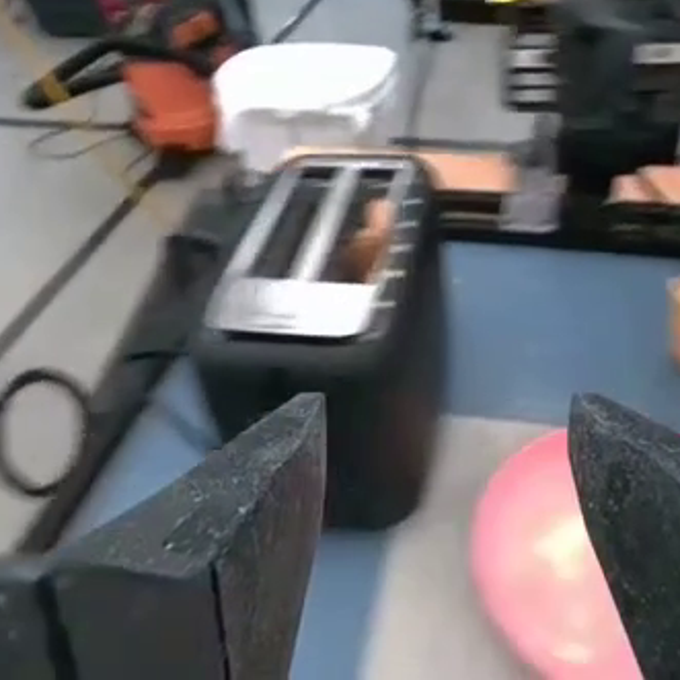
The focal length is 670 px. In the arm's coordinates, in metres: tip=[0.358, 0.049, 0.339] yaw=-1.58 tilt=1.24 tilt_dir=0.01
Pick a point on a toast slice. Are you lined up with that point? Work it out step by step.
Toast slice: pixel (370, 235)
Where the gripper would land if it went straight down: below the picture
Error right in the picture ≈ -0.034 m
Error up in the picture ≈ 0.295 m
Picture right, in the arm's axes = (cos(yaw), sin(yaw)) = (cos(-1.58), sin(-1.58)) = (-0.009, -1.000)
Picture up, in the arm's axes = (-sin(yaw), cos(yaw)) = (1.000, -0.009)
Move = error right × picture right + error up × picture up = -0.034 × (-0.009, -1.000) + 0.295 × (1.000, -0.009) = (0.295, 0.031) m
Goal = tip + move = (0.358, 0.049) + (0.295, 0.031) = (0.653, 0.080) m
Distance to move = √(0.295² + 0.031²) = 0.297 m
Lined up (within 0.02 m)? 0.297 ≥ 0.02, so no
